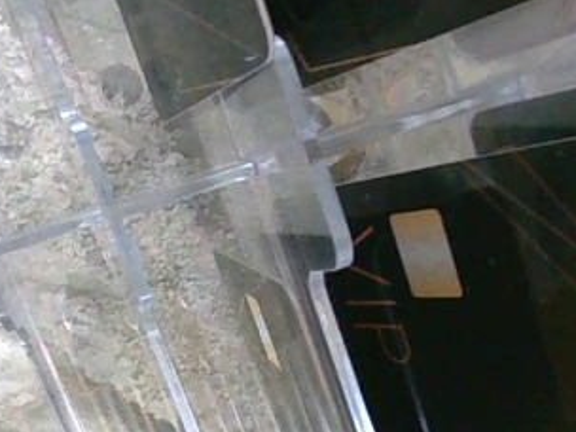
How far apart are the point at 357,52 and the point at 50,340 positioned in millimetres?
98

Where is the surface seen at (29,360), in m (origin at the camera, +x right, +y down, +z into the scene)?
(-0.052, 0.030, 0.152)

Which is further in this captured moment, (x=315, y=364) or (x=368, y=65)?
(x=315, y=364)

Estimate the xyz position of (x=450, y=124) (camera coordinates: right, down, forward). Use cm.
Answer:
(1.8, -1.0, 8.3)

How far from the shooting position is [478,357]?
88 millimetres

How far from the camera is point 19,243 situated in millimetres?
150

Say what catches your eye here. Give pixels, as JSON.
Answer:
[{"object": "clear rack", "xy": [184, 417]}]

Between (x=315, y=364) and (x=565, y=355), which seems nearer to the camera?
(x=565, y=355)

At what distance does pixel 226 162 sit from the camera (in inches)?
6.02

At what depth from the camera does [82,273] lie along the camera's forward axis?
152mm

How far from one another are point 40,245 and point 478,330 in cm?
9.6

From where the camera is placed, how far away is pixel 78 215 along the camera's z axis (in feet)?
0.494

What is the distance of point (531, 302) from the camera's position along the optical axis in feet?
0.263

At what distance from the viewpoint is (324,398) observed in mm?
159

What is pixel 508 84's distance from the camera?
0.255ft

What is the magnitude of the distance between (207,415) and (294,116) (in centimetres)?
8.8

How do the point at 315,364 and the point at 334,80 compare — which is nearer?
the point at 334,80
